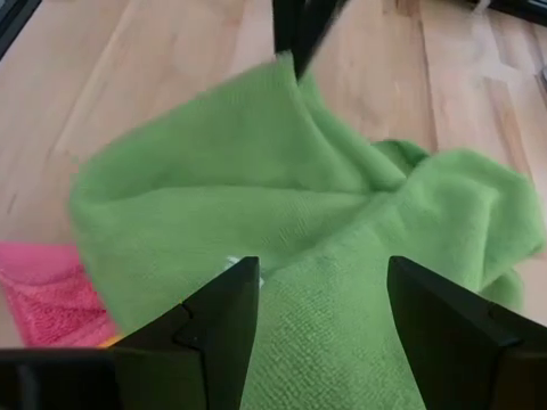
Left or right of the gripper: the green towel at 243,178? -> Left.
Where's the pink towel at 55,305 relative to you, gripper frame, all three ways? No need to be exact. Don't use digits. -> Five inches left, two inches down, two inches forward.
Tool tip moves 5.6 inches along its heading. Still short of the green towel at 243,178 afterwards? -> No.
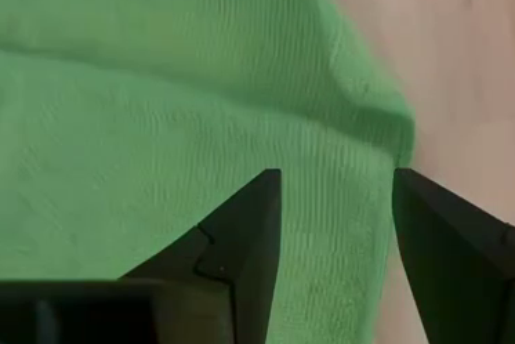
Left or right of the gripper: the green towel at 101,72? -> Left.
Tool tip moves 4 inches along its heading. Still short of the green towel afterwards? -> No.
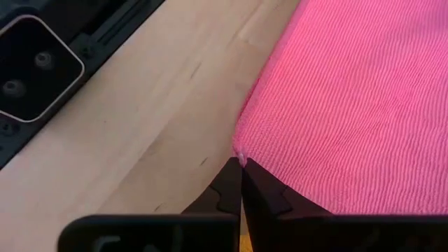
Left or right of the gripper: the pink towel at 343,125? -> Right.
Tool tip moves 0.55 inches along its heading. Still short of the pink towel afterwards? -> Yes.
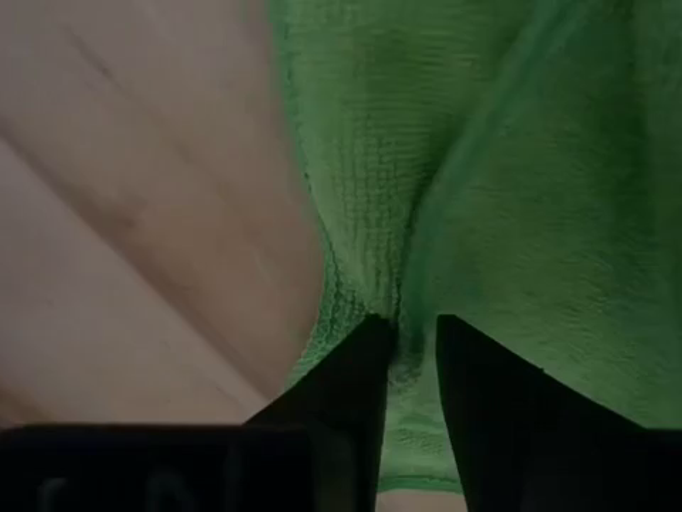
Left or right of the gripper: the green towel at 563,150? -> Right.
